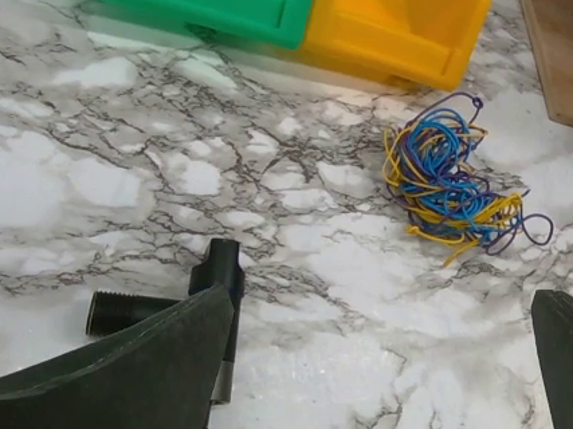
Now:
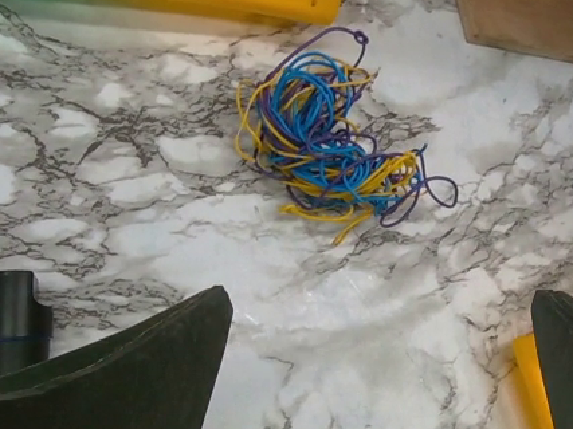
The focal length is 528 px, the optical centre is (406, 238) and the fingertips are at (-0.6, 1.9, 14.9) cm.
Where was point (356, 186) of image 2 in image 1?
[472, 215]
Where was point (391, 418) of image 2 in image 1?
[481, 422]
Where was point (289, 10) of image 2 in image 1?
[424, 76]
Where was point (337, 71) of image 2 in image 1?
[462, 124]
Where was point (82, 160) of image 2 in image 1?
[265, 171]
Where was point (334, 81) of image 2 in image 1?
[459, 132]
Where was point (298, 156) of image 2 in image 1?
[428, 186]
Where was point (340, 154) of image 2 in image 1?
[461, 189]
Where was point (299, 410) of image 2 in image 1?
[409, 399]
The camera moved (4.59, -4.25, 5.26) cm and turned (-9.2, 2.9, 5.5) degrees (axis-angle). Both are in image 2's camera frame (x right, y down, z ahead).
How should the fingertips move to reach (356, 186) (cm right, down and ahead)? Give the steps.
Same point in image 1: (472, 215)
Lens distortion: small
Without the rotation = (472, 215) rotated by (9.2, -2.9, -5.5) degrees = (439, 124)
Disparity in x = 439 - 356 = 83 px
Pixels from centre = 439 - 406 = 33 px
Depth = (focal length · move right - pixels from centre · move ahead) / disparity = (528 · 4.59 - 33 · 5.26) / 83 = (2423.52 - 173.58) / 83 = 2249.94 / 83 = 27.1 cm
Right of the camera = (x - centre x) · depth / focal length = (356 - 406) · 27.1 / 528 = -2.6 cm
Down from the camera = (y - centre y) · depth / focal length = (186 - 238) · 27.1 / 528 = -2.7 cm
From the fingertips = (right, down, depth) - fingertips = (-2.6, -2.7, 27.1) - (-0.6, 1.9, 14.9) = (-2.0, -4.6, 12.2) cm
Would the fingertips close on that exact spot? no
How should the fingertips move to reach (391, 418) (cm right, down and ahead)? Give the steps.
Same point in image 1: (481, 422)
Lens distortion: small
Without the rotation = (481, 422) rotated by (9.2, -2.9, -5.5) degrees = (464, 324)
Disparity in y = 324 - 418 = -94 px
Pixels from centre = 324 - 238 = 86 px
Depth = (focal length · move down - pixels from centre · move ahead) / disparity = (528 · (-4.25) - 86 · 5.26) / (-94) = (-2244 - 452.36) / (-94) = -2696.36 / (-94) = 28.7 cm
Right of the camera ≈ -0.8 cm
Down from the camera ≈ 9.9 cm
From the fingertips = (right, down, depth) - fingertips = (-0.8, 9.9, 28.7) - (-0.6, 1.9, 14.9) = (-0.2, 8.0, 13.8) cm
Would the fingertips close on that exact spot? no
